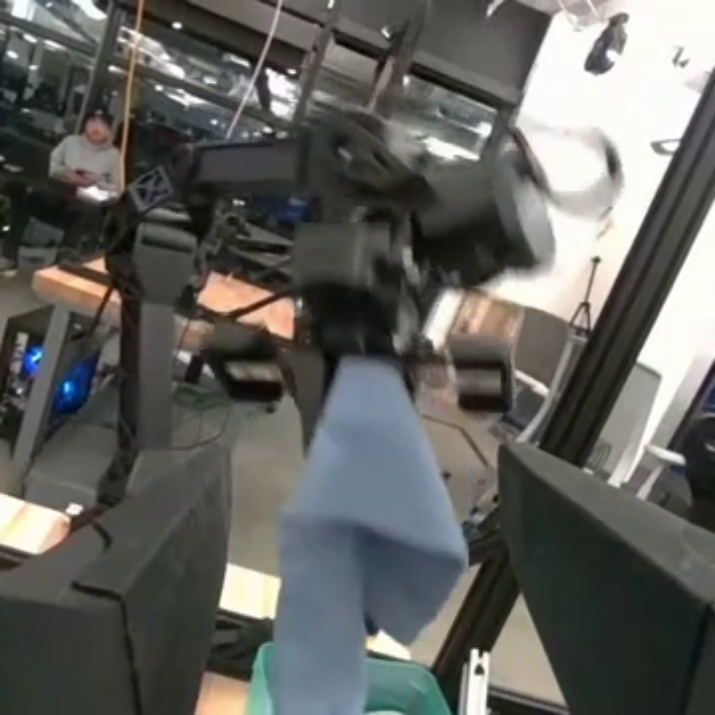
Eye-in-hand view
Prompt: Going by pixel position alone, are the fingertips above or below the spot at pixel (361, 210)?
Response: below

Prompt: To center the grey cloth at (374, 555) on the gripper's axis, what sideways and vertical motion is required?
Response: right by 0.018 metres, down by 0.136 metres

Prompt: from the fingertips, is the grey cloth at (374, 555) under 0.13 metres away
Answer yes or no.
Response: no

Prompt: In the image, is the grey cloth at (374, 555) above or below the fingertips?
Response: below

